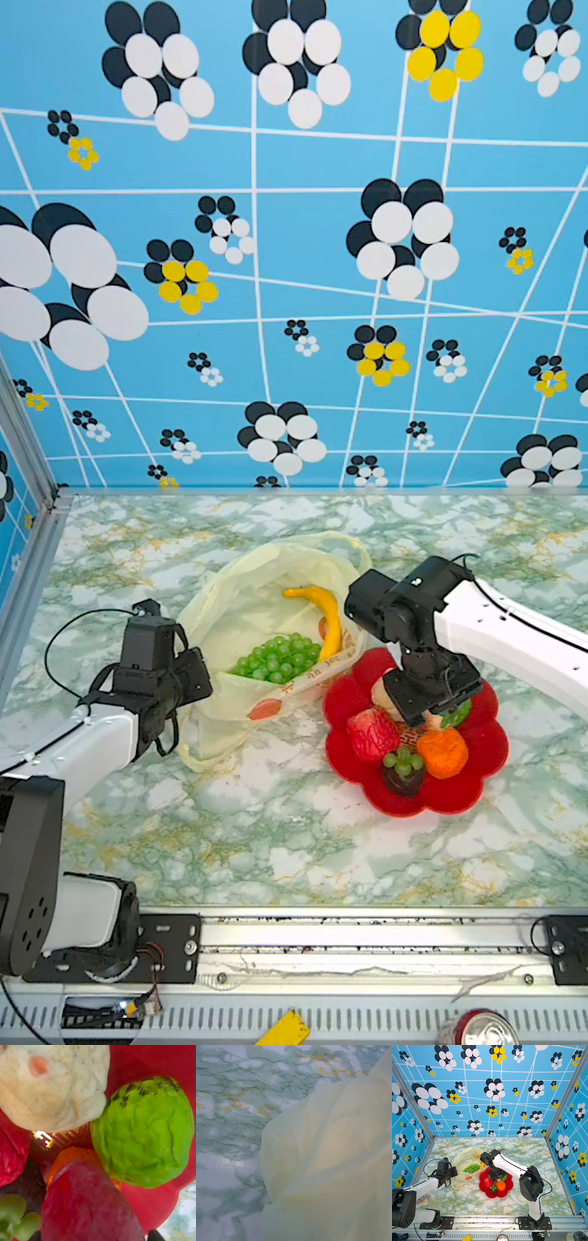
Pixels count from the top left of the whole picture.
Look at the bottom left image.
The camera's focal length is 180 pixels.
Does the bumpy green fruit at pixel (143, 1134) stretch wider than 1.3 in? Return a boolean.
True

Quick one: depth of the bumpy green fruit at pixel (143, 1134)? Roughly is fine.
Its depth is about 10 cm.

